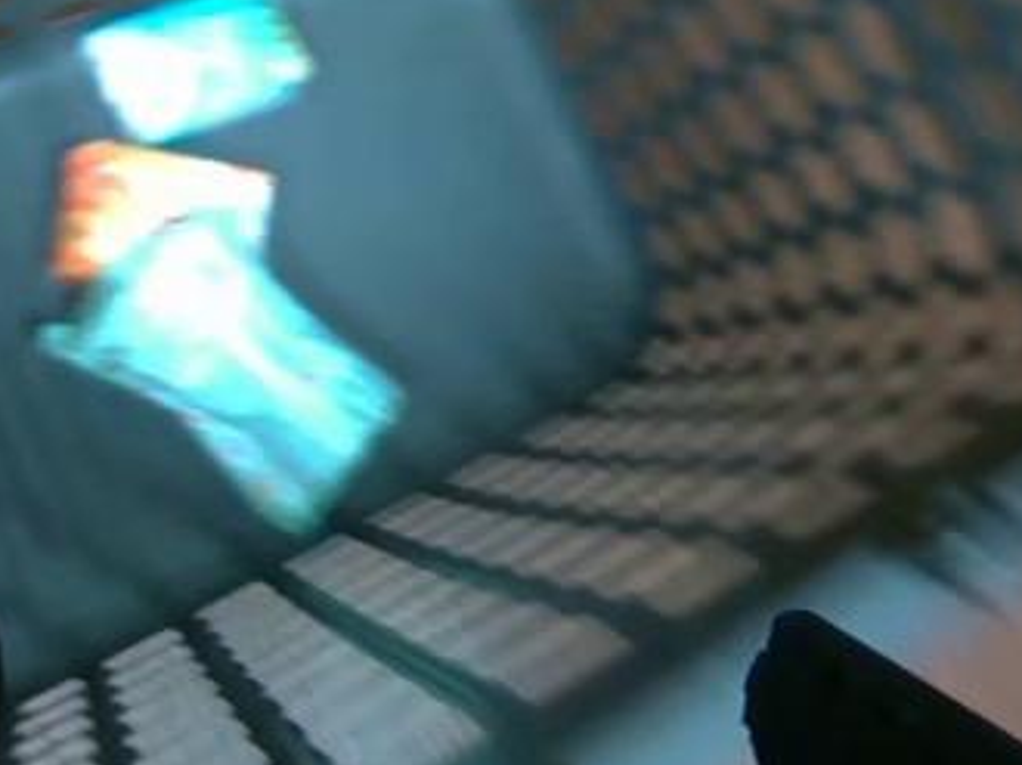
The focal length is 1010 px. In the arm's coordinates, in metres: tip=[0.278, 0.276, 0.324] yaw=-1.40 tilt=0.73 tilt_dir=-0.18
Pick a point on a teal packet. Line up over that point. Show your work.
Teal packet: at (193, 329)
Spot straight below the gripper: (126, 555)
Gap right in the picture ≈ 0.017 m
Gap up in the picture ≈ 0.083 m
Picture right, in the arm's axes = (cos(yaw), sin(yaw)) = (cos(-1.40), sin(-1.40)) = (0.170, -0.985)
Picture up, in the arm's axes = (-sin(yaw), cos(yaw)) = (0.985, 0.170)
Move = gap right × picture right + gap up × picture up = 0.017 × (0.170, -0.985) + 0.083 × (0.985, 0.170) = (0.085, -0.003) m
Goal = tip + move = (0.278, 0.276) + (0.085, -0.003) = (0.363, 0.273) m
Distance to move = √(0.085² + (-0.003)²) = 0.085 m
Already lined up (within 0.02 m)? 0.085 ≥ 0.02, so no
